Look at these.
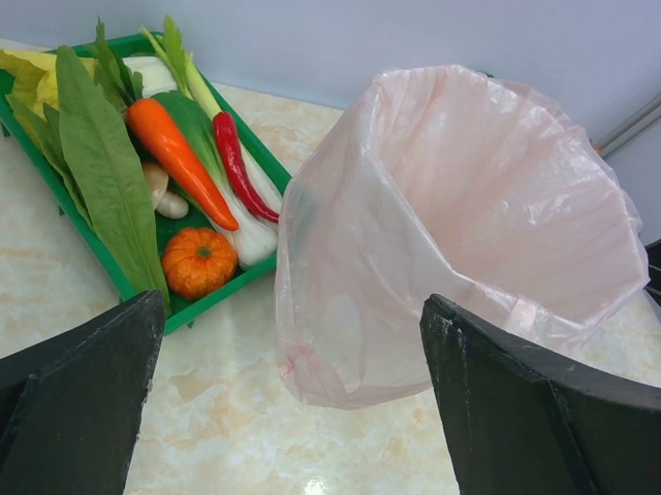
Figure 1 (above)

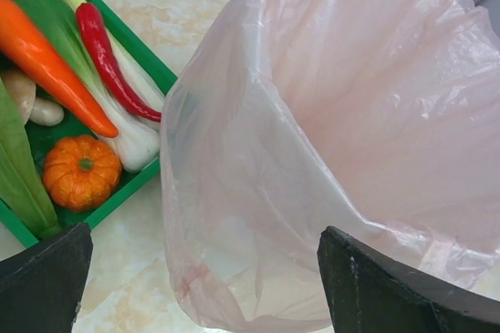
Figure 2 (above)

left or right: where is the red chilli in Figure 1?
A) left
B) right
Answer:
A
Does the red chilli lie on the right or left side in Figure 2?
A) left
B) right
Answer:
A
